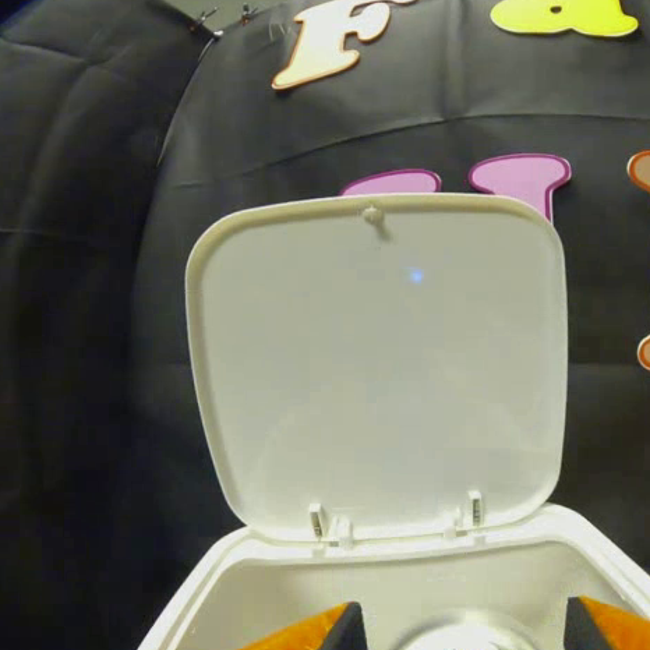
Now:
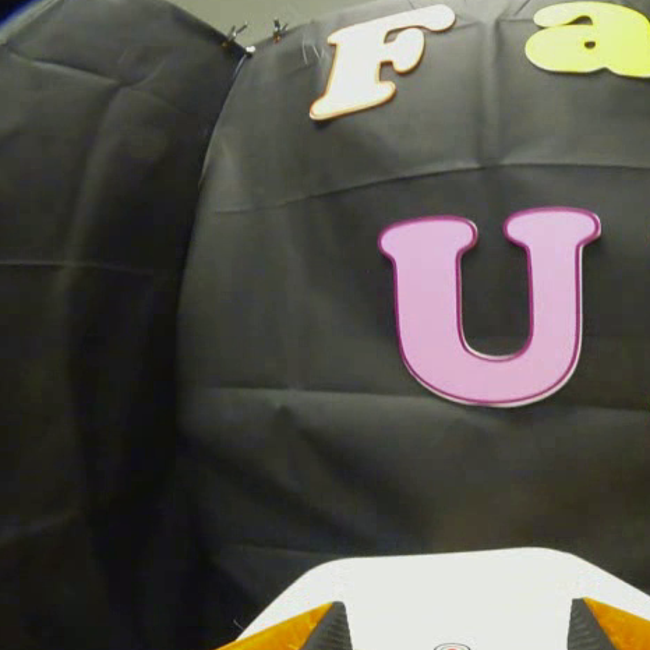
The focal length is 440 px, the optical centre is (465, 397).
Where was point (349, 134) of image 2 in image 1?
[311, 100]
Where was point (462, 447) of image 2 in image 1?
hidden
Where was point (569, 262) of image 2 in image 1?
[539, 207]
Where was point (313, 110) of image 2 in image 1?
[275, 81]
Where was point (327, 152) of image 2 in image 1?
[288, 119]
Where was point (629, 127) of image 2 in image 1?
[597, 81]
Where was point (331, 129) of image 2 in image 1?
[293, 97]
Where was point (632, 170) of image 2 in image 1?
[601, 119]
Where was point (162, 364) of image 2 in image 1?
[115, 340]
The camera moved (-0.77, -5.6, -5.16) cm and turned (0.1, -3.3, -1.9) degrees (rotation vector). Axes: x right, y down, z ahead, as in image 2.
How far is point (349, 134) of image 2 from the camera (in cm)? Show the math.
Match in image 1: (311, 100)
Lens distortion: too large to triangulate
Depth ≈ 58.3 cm
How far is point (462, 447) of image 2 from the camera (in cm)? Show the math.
Match in image 1: hidden, so can't triangulate
Depth ≈ 63.5 cm
